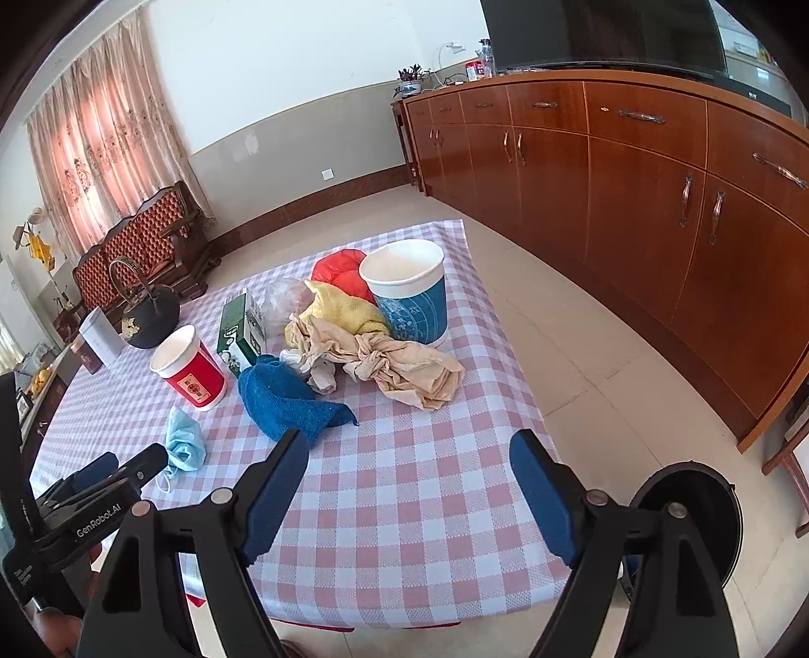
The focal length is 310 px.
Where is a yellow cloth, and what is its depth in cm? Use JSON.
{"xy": [352, 314], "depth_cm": 28.0}
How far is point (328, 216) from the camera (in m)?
2.268
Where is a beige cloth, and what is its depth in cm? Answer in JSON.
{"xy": [417, 375], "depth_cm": 23.2}
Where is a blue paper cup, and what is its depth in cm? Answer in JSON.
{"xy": [392, 265], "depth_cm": 26.2}
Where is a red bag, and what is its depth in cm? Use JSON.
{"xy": [338, 270], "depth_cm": 33.8}
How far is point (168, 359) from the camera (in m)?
0.263
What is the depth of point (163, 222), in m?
1.784
